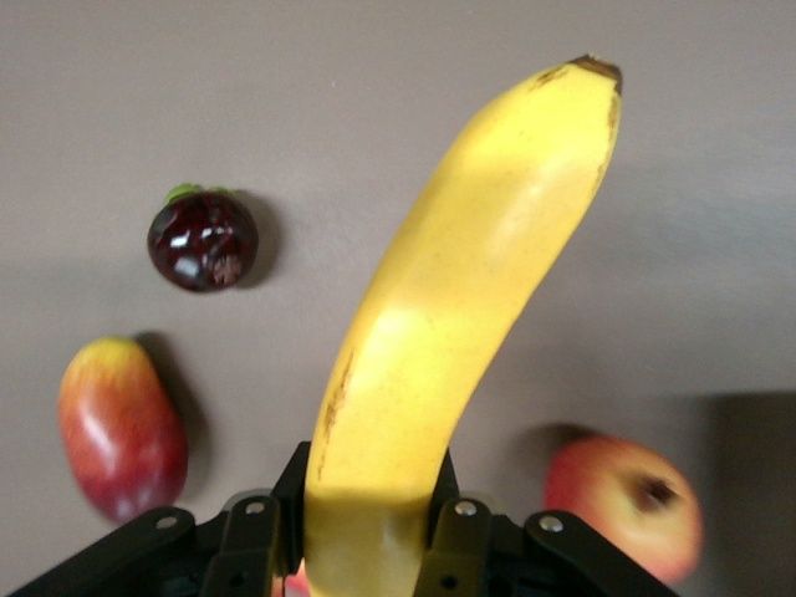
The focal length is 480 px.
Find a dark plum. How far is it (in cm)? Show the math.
Location: (202, 240)
Edges: (167, 204), (242, 279)
Apparent size = √((242 - 167)² + (279 - 204)²) = 106 px
Real size ≈ 5.6 cm
Distance from the camera = focal length × real size / apparent size = 480 × 5.6 / 106 = 25.4 cm
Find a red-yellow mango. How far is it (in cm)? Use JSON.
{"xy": [121, 423], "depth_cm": 28.0}
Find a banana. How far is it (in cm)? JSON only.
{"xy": [462, 311], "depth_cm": 10.4}
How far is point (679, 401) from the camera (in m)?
0.289
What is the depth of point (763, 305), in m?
0.277
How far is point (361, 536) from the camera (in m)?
0.116
